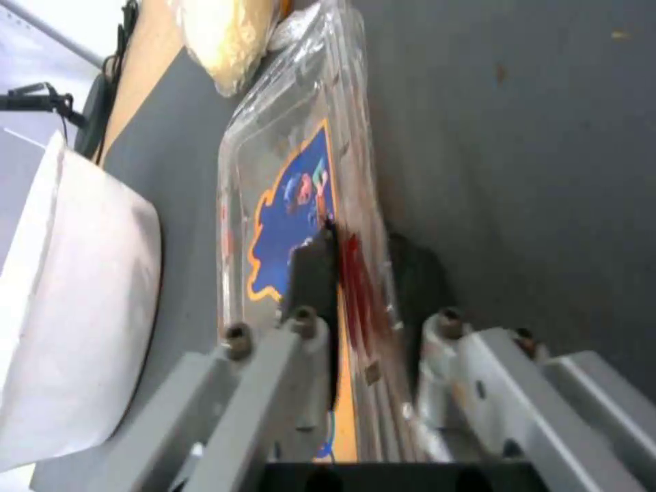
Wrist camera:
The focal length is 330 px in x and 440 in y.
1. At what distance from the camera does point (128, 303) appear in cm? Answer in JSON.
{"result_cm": 26.8}
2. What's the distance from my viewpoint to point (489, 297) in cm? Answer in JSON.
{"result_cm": 11.4}
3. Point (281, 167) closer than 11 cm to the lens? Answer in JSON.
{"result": false}
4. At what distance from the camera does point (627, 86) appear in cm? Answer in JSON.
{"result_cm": 10.1}
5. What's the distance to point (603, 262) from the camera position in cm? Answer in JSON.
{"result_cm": 9.6}
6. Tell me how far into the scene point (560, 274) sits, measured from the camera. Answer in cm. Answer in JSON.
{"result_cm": 10.2}
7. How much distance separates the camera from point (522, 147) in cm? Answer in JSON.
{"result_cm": 11.7}
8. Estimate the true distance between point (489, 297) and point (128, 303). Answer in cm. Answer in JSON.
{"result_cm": 26.8}
